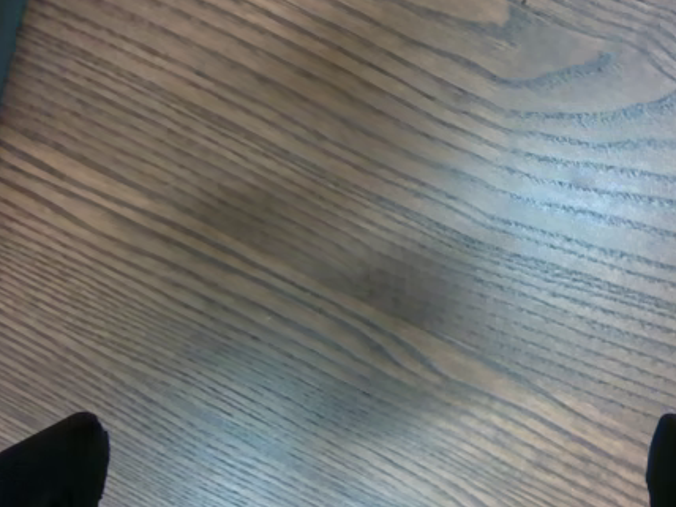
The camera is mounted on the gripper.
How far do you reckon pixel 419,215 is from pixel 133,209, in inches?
4.5 in.

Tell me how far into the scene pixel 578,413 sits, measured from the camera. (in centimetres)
19.9 cm.

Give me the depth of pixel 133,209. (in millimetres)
212 mm.

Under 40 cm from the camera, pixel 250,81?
Yes.

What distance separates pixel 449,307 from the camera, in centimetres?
20.1 cm.

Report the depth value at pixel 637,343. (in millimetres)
193 mm.

